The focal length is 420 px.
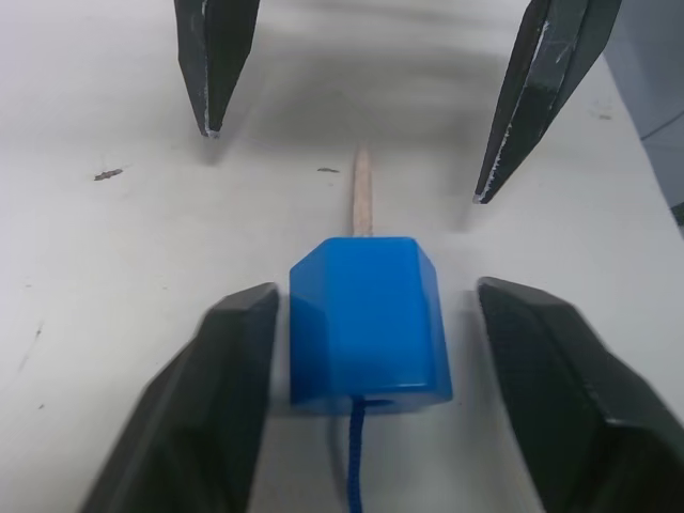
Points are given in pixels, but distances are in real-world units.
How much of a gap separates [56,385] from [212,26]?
3.40 inches

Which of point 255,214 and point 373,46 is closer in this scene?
point 255,214

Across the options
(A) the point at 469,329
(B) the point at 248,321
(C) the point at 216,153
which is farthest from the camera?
(C) the point at 216,153

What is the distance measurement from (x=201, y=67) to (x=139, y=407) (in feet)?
0.252

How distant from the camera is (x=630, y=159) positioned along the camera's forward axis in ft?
0.430

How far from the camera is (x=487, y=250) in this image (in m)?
0.109

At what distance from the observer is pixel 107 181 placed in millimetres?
114

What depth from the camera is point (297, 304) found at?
0.088 meters

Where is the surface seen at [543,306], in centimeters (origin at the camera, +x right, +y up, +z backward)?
(3.5, -0.9, -7.4)

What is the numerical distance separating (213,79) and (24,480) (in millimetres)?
93

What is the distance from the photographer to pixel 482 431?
0.087 meters

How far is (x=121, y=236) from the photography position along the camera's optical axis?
0.348 ft

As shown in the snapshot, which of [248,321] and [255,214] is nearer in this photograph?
[248,321]

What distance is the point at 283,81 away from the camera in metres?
0.136

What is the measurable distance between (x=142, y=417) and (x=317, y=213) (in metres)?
0.066

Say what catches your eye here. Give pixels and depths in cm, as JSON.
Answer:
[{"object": "block", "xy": [366, 320], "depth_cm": 7.6}]

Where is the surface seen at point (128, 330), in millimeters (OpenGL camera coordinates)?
(-48, -17, -94)

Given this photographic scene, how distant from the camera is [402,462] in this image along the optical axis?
0.275 feet
